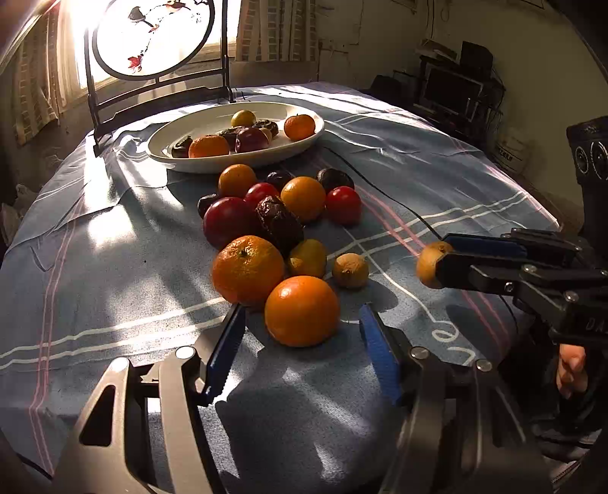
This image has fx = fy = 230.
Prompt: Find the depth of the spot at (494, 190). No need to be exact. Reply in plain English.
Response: Roughly 276 millimetres from the viewpoint.

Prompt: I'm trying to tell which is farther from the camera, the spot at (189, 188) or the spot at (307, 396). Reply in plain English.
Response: It's the spot at (189, 188).

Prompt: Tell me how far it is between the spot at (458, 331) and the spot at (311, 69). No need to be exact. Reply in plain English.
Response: My estimate is 1423 millimetres.

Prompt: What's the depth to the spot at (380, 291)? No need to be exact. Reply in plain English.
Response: Close to 145 millimetres.

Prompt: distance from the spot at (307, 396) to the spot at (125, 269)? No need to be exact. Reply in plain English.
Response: About 164 millimetres.

